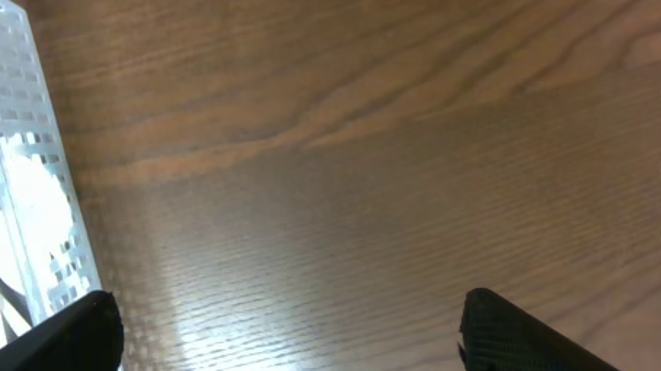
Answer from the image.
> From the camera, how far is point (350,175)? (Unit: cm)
approximately 32.3 centimetres
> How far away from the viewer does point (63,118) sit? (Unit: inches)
approximately 11.8 inches
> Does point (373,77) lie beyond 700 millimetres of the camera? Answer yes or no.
no
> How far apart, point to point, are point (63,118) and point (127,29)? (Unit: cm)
approximately 7.4 centimetres
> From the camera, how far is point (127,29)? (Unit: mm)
approximately 298 millimetres
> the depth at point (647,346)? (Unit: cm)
approximately 35.5 centimetres
